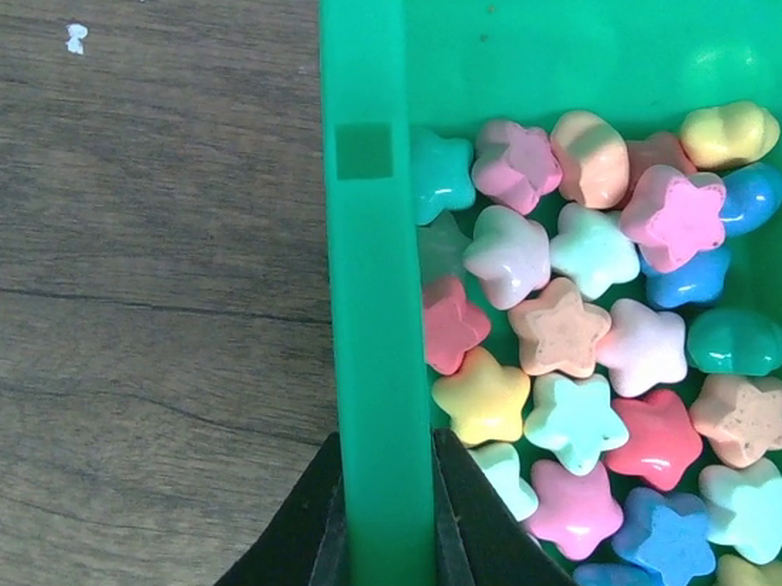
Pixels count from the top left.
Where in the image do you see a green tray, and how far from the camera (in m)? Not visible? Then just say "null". (368, 84), 0.069 m
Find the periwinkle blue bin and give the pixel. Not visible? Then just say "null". null
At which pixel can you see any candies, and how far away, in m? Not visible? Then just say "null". (596, 340), 0.129 m
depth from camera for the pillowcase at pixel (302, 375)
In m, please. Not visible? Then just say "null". null
